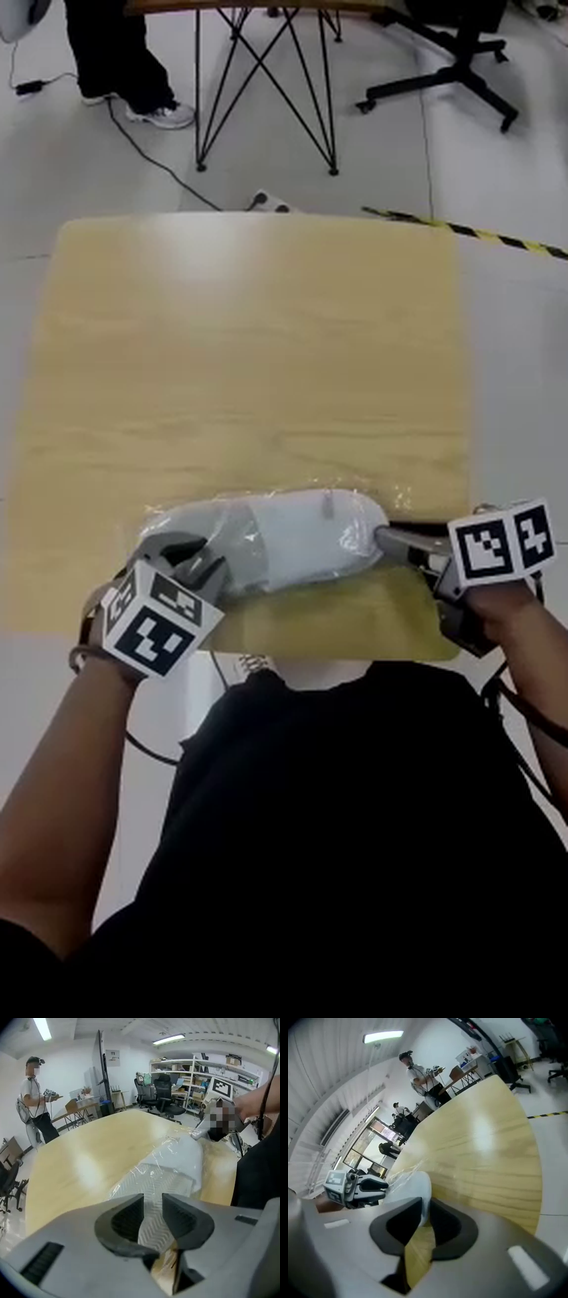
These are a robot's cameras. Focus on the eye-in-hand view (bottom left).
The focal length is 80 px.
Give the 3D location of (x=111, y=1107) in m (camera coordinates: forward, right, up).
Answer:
(1.607, -0.630, 1.055)

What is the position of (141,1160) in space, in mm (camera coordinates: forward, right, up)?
(203, 3, -5)

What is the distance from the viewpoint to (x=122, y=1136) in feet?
0.940

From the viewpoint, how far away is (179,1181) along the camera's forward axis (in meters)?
0.149

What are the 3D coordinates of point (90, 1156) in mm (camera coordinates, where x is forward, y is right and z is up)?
(230, -142, 4)

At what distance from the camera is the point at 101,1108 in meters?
1.909

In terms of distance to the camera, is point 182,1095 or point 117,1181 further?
point 182,1095

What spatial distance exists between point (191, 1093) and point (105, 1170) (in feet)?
11.636

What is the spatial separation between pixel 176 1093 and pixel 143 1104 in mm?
1022

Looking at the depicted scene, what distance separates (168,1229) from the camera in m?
0.102

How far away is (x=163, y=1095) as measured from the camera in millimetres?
1518

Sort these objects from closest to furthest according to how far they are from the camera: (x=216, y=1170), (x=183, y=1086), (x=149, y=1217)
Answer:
(x=149, y=1217) → (x=216, y=1170) → (x=183, y=1086)

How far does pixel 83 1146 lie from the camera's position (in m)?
0.266

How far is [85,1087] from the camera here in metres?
1.402

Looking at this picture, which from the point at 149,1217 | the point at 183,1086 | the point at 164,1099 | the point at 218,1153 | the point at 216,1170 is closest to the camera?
the point at 149,1217

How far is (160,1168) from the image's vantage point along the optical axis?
17.3cm

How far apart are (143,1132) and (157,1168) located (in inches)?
6.76

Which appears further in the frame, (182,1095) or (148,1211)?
(182,1095)

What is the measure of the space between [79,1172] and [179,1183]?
0.757 ft

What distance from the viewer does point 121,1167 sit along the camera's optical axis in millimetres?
195

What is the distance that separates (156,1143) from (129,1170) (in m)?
0.119

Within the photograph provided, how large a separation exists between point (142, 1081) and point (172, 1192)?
2464mm

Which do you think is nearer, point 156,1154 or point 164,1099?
point 156,1154
